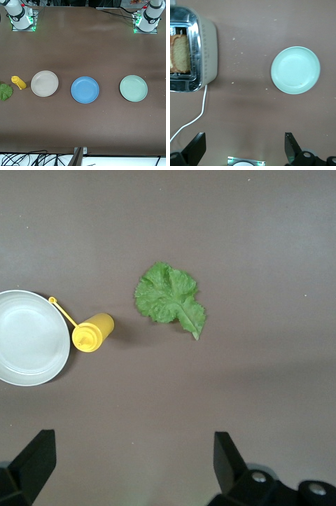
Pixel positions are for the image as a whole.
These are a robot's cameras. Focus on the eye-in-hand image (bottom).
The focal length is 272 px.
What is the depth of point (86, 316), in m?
0.55
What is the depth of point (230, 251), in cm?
52.5
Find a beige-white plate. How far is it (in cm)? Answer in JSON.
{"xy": [20, 339], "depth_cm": 55.9}
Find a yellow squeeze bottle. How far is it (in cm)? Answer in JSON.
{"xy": [91, 332], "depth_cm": 40.9}
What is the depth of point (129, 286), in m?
0.54
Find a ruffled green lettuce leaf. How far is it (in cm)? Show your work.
Location: (171, 299)
Edge pixels: (138, 282), (204, 311)
Apparent span = sqrt((204 - 138)^2 + (311 - 282)^2) = 72 px
Actual span: about 14.5 cm
Depth = focal length * actual span / apparent span = 272 * 14.5 / 72 = 54.8 cm
